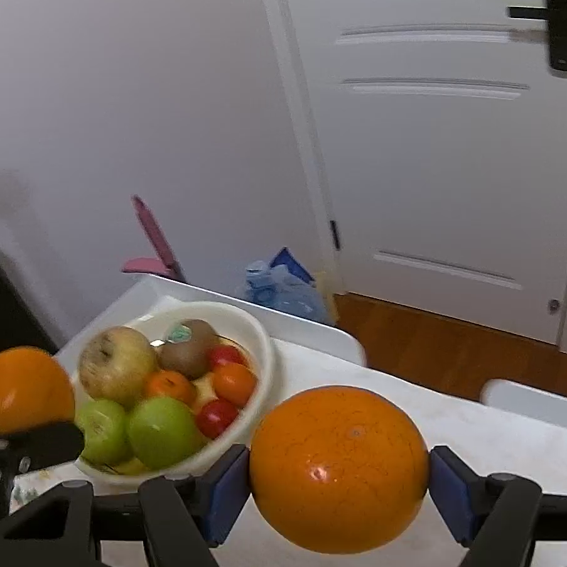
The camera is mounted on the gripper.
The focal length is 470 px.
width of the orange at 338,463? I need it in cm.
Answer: 5.1
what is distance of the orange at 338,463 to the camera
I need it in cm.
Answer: 12.1
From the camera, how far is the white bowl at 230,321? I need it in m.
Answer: 0.418
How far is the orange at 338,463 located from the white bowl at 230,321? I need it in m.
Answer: 0.317
